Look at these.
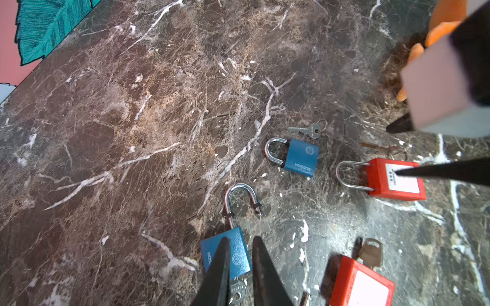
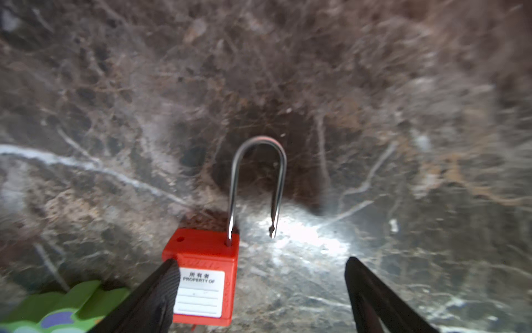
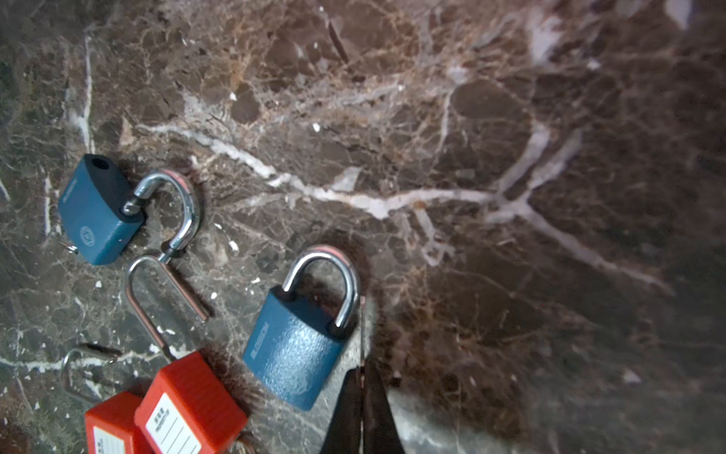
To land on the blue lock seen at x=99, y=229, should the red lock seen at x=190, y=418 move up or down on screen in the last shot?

up

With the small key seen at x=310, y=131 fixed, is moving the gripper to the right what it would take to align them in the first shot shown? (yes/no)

yes

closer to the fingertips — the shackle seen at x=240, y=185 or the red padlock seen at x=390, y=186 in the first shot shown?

shackle

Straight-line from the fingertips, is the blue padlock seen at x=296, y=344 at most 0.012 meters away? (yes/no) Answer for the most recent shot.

no

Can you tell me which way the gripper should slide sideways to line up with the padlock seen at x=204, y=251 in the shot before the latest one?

left

